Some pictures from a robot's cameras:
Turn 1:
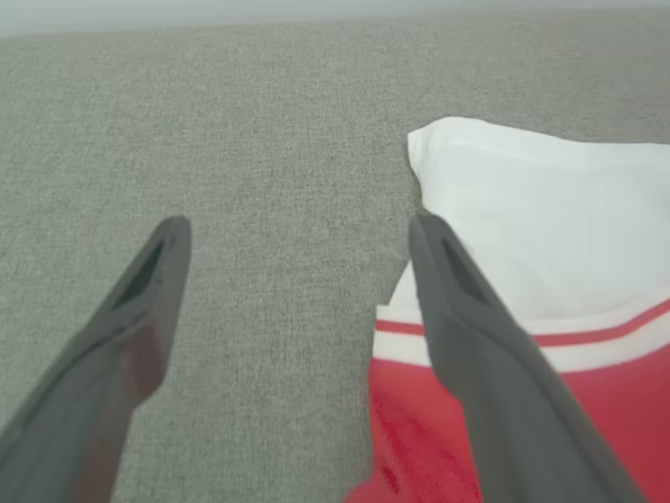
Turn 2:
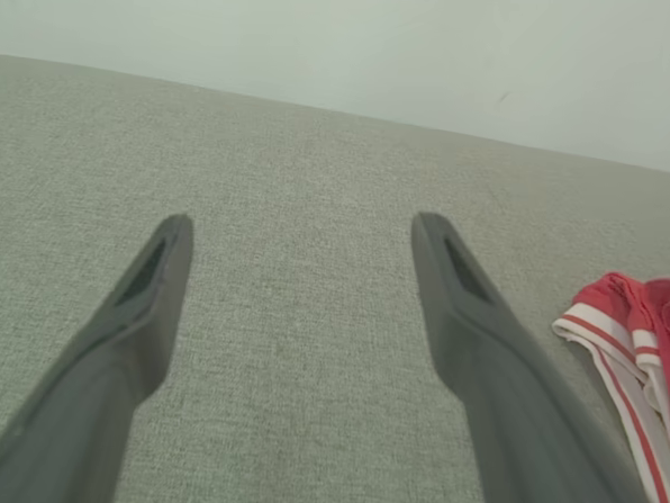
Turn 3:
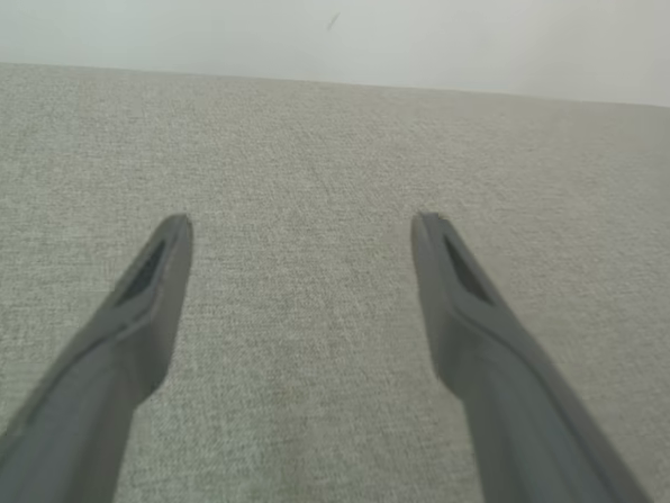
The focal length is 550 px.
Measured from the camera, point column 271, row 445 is 15 cm away.
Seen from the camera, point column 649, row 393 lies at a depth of 20 cm.
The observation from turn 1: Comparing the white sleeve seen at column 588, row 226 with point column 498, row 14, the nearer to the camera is the white sleeve seen at column 588, row 226.
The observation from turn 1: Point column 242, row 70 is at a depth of 29 cm.
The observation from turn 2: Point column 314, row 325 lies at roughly 25 cm from the camera.
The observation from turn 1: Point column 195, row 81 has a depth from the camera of 28 cm.
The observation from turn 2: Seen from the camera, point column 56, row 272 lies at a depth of 24 cm.
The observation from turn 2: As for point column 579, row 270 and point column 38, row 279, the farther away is point column 579, row 270.
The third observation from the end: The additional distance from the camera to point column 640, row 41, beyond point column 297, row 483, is 13 cm.
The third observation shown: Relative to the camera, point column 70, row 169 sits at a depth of 22 cm.
